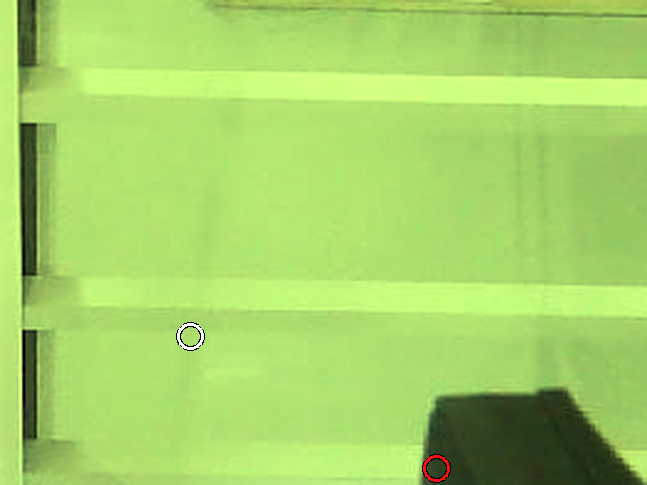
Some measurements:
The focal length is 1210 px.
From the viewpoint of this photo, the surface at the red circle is 11 cm away.
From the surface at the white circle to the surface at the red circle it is 24 cm.
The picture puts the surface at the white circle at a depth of 35 cm.
